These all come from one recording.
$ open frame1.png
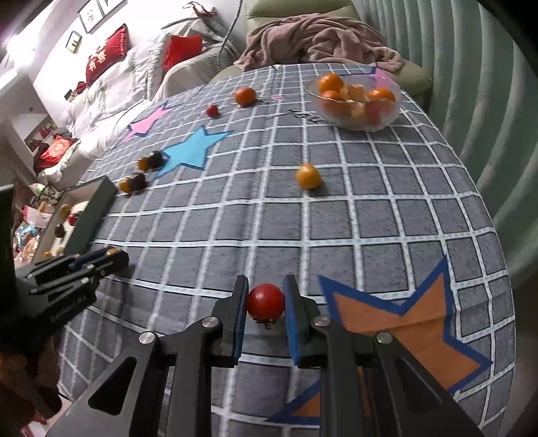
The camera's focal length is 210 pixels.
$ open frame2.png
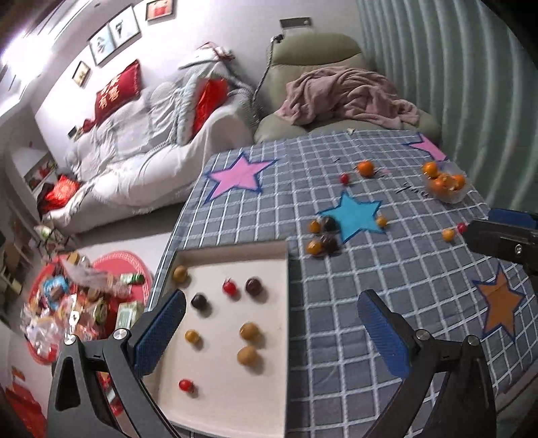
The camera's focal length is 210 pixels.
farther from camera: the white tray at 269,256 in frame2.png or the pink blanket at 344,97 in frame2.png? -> The pink blanket.
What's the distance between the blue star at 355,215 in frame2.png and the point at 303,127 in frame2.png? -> 27.2 inches.
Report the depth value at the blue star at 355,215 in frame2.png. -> 14.4 inches.
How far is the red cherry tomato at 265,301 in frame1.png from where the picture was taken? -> 3.8 inches.
